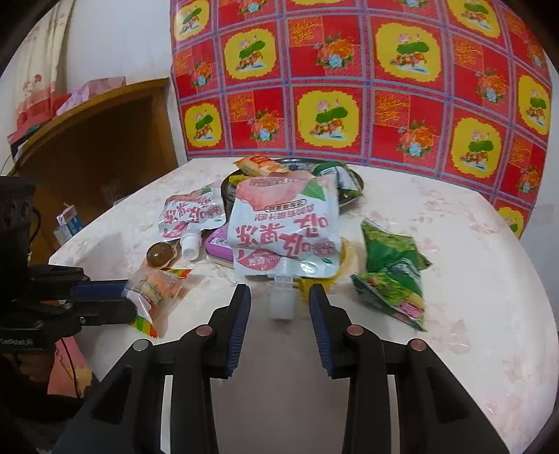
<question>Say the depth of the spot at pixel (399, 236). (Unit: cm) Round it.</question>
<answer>Approximately 12 centimeters.</answer>
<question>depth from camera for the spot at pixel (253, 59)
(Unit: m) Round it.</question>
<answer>Approximately 0.31 meters.</answer>
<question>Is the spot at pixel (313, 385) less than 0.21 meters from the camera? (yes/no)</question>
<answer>Yes.</answer>
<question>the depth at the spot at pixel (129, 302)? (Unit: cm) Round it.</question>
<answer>Approximately 11 centimeters.</answer>
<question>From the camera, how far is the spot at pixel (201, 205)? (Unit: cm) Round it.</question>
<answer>Approximately 19 centimeters.</answer>
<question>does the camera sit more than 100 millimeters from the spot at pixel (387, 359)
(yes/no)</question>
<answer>No.</answer>
